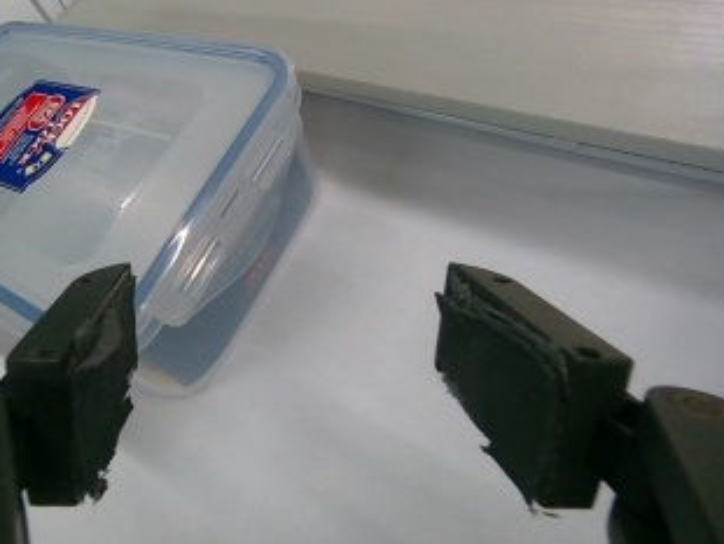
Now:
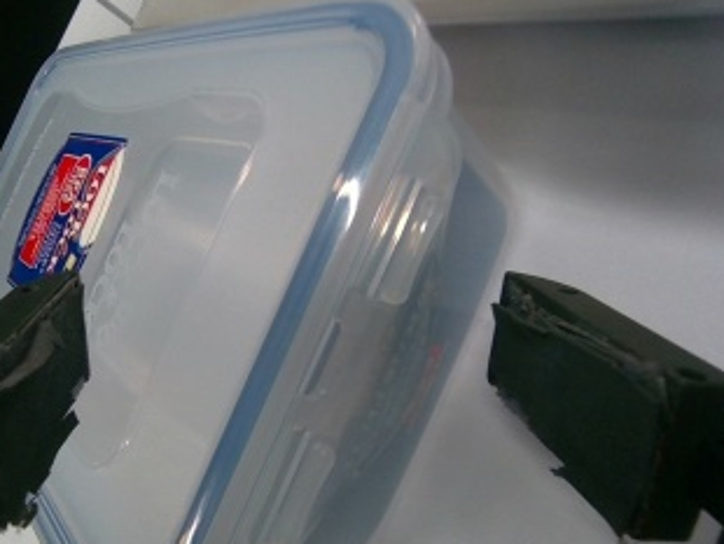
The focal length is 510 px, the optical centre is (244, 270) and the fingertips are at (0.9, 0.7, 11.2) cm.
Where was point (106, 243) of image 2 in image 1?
[82, 147]
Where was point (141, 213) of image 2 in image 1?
[113, 131]
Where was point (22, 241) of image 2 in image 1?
out of view
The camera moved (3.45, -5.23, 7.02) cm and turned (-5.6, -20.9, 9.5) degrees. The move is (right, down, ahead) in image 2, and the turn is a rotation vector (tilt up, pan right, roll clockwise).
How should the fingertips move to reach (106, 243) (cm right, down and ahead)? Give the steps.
In image 1: (82, 147)
Lens distortion: small
With the camera's turn undone = (82, 147) rotated by (5.6, 20.9, -9.5) degrees = (249, 113)
Parallax in x = 249 - 106 = 143 px
Pixels from centre = 249 - 244 = 5 px
Depth = (focal length · move right - pixels from centre · move ahead) / parallax = (510 · 3.45 - 5 · 7.02) / 143 = (1759.5 - 35.1) / 143 = 1724.4 / 143 = 12.1 cm
Right of the camera = (x - centre x) · depth / focal length = (106 - 244) · 12.1 / 510 = -3.3 cm
Down from the camera = (y - centre y) · depth / focal length = (243 - 270) · 12.1 / 510 = -0.6 cm
Offset = (right, down, depth) - fingertips = (-3.3, -0.6, 12.1) - (0.9, 0.7, 11.2) = (-4.2, -1.3, 0.9) cm
Between the fingers? maybe
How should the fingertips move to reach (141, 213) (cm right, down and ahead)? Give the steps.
In image 1: (113, 131)
Lens distortion: small
With the camera's turn undone = (113, 131) rotated by (5.6, 20.9, -9.5) degrees = (275, 90)
Parallax in x = 275 - 141 = 134 px
Pixels from centre = 275 - 244 = 31 px
Depth = (focal length · move right - pixels from centre · move ahead) / parallax = (510 · 3.45 - 31 · 7.02) / 134 = (1759.5 - 217.62) / 134 = 1541.88 / 134 = 11.5 cm
Right of the camera = (x - centre x) · depth / focal length = (141 - 244) · 11.5 / 510 = -2.3 cm
Down from the camera = (y - centre y) · depth / focal length = (213 - 270) · 11.5 / 510 = -1.3 cm
Offset = (right, down, depth) - fingertips = (-2.3, -1.3, 11.5) - (0.9, 0.7, 11.2) = (-3.2, -2.0, 0.3) cm
Between the fingers? maybe
